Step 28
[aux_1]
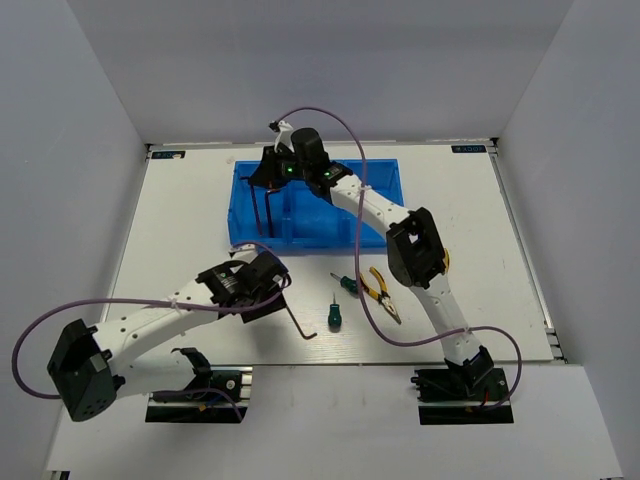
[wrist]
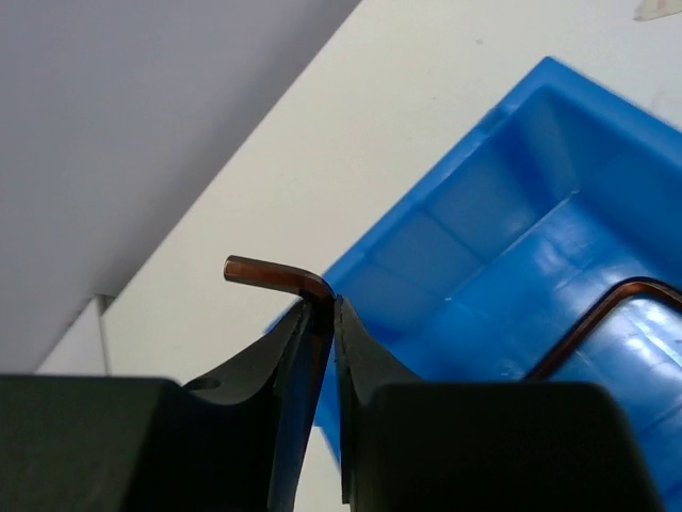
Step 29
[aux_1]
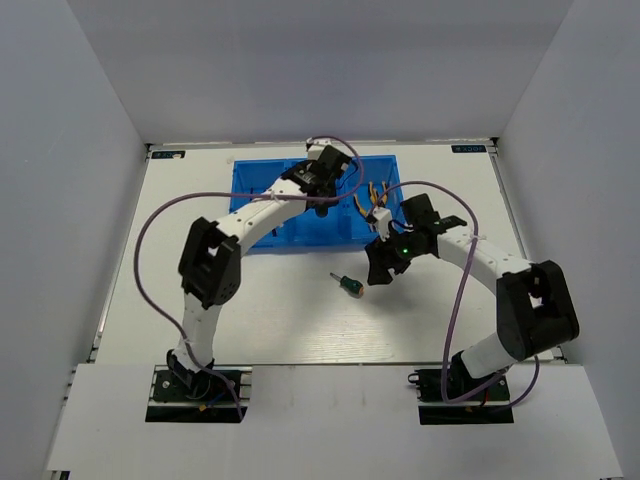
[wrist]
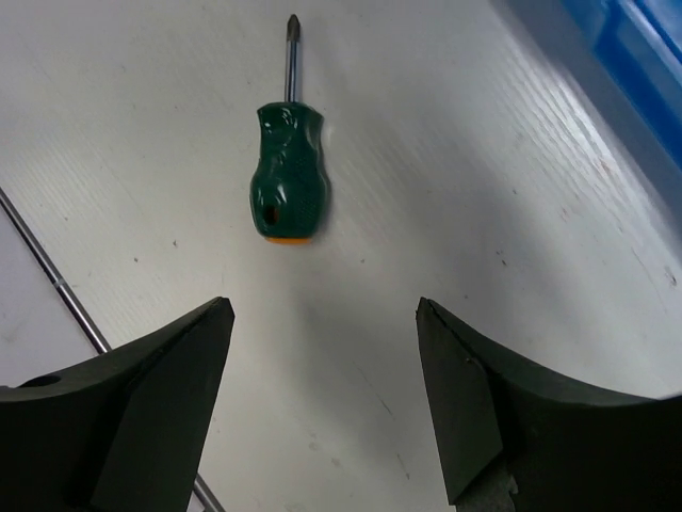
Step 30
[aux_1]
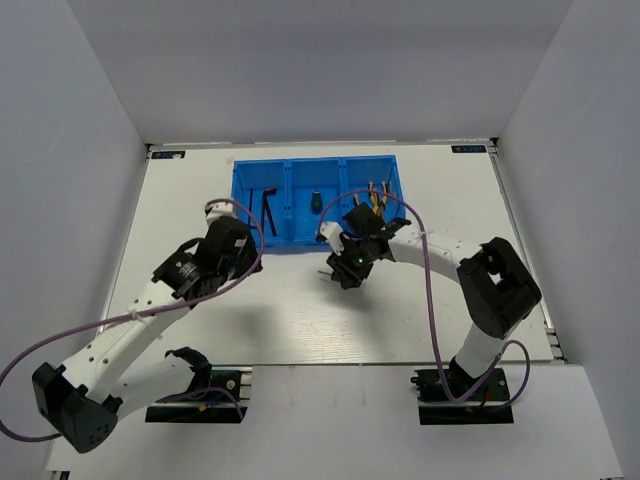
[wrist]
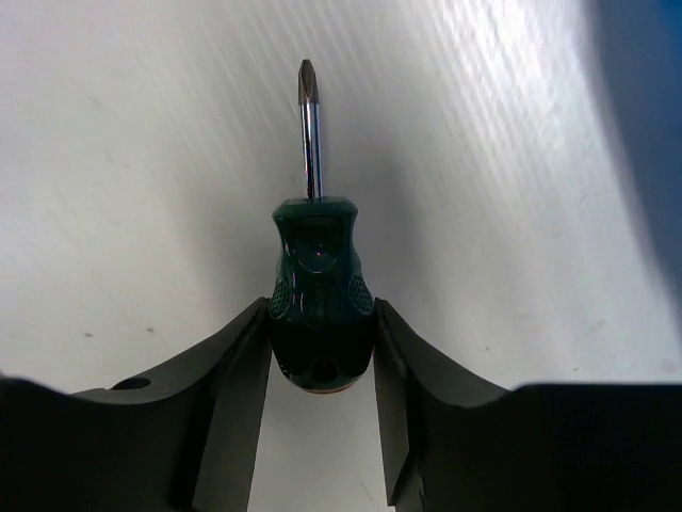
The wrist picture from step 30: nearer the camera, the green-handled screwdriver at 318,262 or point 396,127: the green-handled screwdriver at 318,262
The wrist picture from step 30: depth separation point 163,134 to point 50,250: 0.030 m
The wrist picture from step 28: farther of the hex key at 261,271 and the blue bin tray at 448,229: the blue bin tray
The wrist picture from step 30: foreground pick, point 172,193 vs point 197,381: point 197,381
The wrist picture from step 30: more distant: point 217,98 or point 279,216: point 217,98
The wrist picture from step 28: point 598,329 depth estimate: 0.235 m
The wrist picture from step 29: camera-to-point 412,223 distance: 0.188 m
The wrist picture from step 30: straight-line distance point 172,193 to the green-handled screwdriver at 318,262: 0.083 m
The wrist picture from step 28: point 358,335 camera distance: 0.107 m
